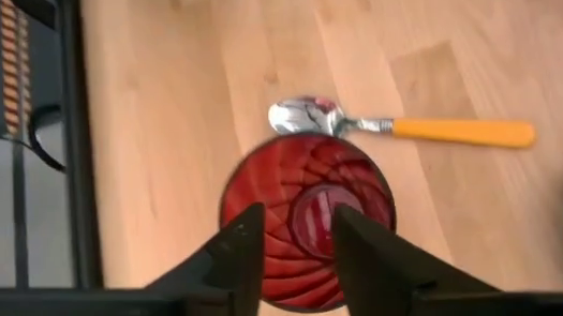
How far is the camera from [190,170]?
0.322m

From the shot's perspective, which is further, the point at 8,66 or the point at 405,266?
the point at 8,66

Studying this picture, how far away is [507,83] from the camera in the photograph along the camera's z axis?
266 millimetres

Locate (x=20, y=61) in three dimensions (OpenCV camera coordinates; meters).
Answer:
(-1.258, -0.466, 1.616)

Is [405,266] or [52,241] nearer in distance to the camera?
[405,266]

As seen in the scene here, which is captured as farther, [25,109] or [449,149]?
[25,109]

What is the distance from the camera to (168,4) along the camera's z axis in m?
0.365

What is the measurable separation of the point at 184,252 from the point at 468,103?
26.5cm

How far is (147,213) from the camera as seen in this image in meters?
0.325

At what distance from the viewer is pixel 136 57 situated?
1.193ft

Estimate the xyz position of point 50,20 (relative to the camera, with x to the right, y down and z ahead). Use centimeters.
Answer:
(-27.6, -16.4, 40.3)

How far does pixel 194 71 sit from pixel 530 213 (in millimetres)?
303

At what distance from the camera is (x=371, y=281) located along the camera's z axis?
77 millimetres

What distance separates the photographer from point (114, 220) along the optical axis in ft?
1.093

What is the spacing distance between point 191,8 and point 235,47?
0.073 meters

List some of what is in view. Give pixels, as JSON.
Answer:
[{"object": "cup", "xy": [308, 221]}]

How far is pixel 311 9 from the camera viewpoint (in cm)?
32.0

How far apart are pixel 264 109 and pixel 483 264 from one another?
0.684ft
